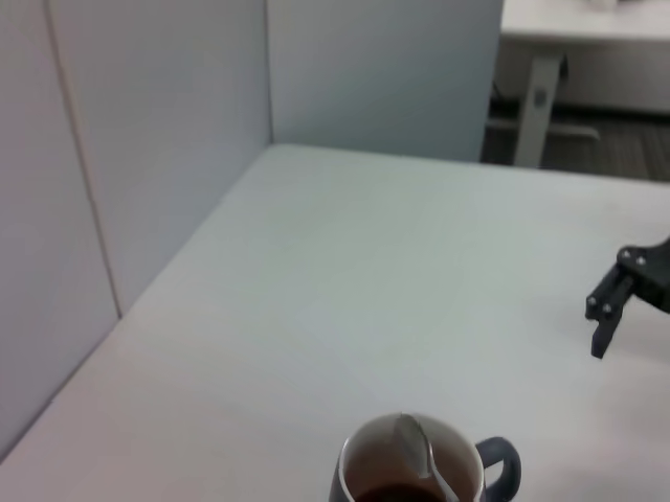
Tell me the distance from the camera to the surface at (32, 414). No need to be exact. -> 50 cm.
Tell me the distance from the camera to the surface at (415, 213). No need to be exact. -> 72 cm.
Tell me the distance from the camera to the surface at (123, 109). No need to be exact. -> 52 cm.
Tell me the distance from the camera to the surface at (315, 416). No need to be exact. -> 49 cm.
Tell me the distance from the camera to the surface at (112, 437). No need to be exact. -> 48 cm.
Tell me the distance from the camera to the surface at (458, 71). No need to be exact. -> 92 cm.
Depth estimate for the surface at (532, 441), please. No need to be exact. -> The surface at (532, 441) sits about 47 cm away.
